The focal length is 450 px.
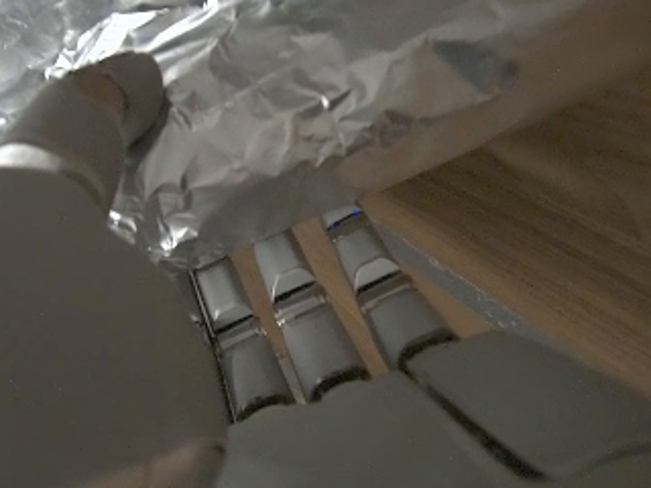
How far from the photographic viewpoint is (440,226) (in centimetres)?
30.9

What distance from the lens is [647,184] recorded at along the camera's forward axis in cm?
22.3

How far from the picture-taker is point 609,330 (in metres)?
0.257

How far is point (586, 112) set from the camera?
0.229 m

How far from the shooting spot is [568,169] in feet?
0.797

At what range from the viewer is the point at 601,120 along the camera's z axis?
0.226m

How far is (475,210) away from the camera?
0.940 feet
